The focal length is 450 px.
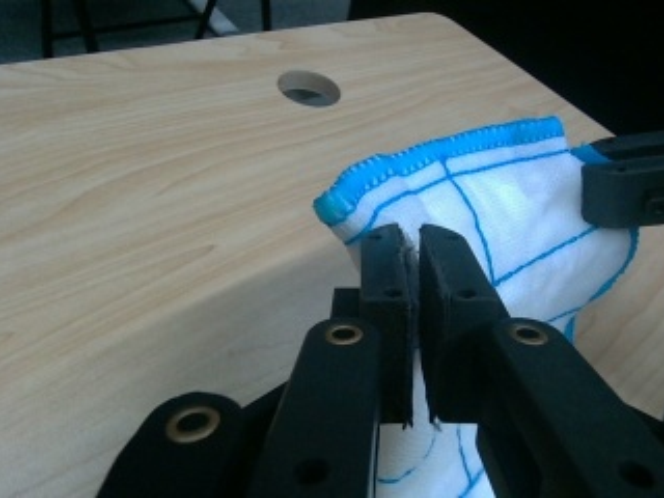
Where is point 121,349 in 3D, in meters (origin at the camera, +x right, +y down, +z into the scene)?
(-0.088, 0.043, 0.196)

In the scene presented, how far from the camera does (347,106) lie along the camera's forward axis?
0.346 m

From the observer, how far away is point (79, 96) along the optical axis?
0.292 meters

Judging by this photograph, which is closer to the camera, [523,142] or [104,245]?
[523,142]

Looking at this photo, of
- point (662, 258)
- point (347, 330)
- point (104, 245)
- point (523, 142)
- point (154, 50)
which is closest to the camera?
point (347, 330)

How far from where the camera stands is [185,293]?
21.8 cm

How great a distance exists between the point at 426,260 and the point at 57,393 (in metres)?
0.163

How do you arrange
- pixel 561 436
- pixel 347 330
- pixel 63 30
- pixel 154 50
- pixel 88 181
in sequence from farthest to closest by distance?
pixel 63 30, pixel 154 50, pixel 88 181, pixel 347 330, pixel 561 436

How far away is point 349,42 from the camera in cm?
41.5

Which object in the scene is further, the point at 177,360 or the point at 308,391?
the point at 177,360

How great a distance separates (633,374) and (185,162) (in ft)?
0.935

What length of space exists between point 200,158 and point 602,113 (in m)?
0.438

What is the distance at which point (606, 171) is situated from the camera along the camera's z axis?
13.9 centimetres

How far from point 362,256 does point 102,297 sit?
0.162 m

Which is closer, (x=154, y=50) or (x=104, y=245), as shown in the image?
(x=104, y=245)

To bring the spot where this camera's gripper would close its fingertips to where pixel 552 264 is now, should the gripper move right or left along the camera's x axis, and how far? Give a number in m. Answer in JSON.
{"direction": "right", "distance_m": 0.053}

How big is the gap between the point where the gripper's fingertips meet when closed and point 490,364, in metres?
0.045

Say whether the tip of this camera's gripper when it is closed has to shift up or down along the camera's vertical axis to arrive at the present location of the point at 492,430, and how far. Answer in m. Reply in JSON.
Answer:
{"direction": "down", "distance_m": 0.022}

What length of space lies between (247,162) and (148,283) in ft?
0.334

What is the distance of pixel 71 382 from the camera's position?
7.25 inches

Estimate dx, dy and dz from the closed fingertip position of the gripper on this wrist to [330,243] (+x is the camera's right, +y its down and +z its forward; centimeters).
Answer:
(-1.9, -0.9, 14.4)

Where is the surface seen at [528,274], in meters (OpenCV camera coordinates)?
(0.061, 0.008, 0.134)

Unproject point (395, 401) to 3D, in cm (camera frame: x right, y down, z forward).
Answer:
(1.1, 2.7, 7.8)

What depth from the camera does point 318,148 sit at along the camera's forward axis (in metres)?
0.307

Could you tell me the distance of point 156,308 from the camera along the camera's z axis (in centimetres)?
21.1

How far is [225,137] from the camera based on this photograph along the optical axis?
0.294 meters

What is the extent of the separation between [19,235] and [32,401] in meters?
0.085
